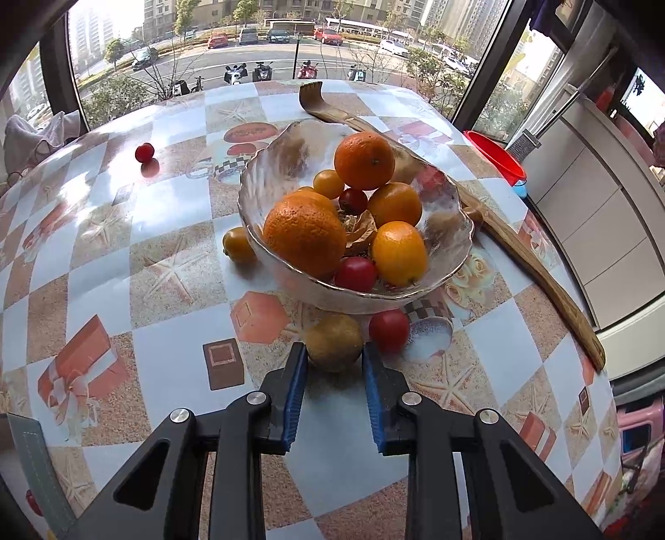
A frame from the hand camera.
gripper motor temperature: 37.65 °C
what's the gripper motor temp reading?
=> 37.65 °C
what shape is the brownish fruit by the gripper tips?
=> roughly round
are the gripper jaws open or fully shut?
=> open
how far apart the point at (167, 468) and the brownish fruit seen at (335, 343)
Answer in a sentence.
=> The actual distance between the point at (167, 468) and the brownish fruit seen at (335, 343) is close to 8.4 cm.
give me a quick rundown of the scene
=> A table with a checkered, patterned cover stands by a window, with a clear bowl of oranges and smaller round fruit on it and a long wooden utensil beside the bowl. A few more fruits sit loose on the table, and the gripper is at a brownish round one. Outside there's a street with parked scooters, cars and buildings.
